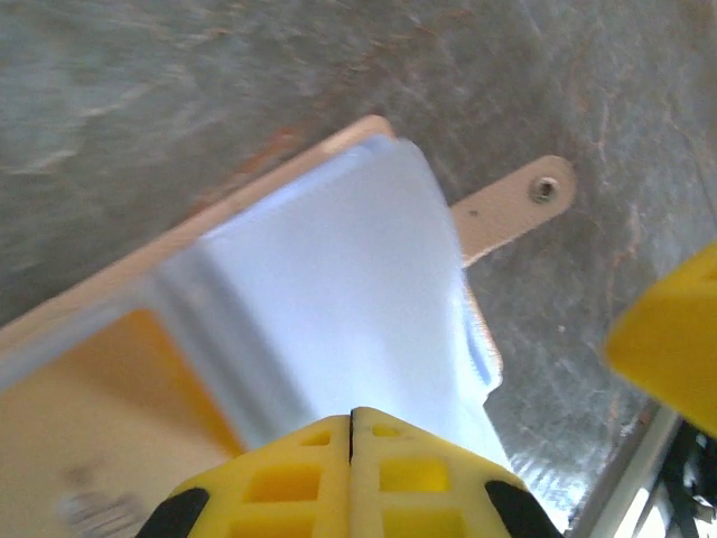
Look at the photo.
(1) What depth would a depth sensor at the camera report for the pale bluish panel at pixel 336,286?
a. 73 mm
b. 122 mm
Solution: b.
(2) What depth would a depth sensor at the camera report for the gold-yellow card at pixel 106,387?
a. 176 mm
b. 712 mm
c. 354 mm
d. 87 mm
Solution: d.
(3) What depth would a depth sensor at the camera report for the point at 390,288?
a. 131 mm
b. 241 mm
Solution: a.
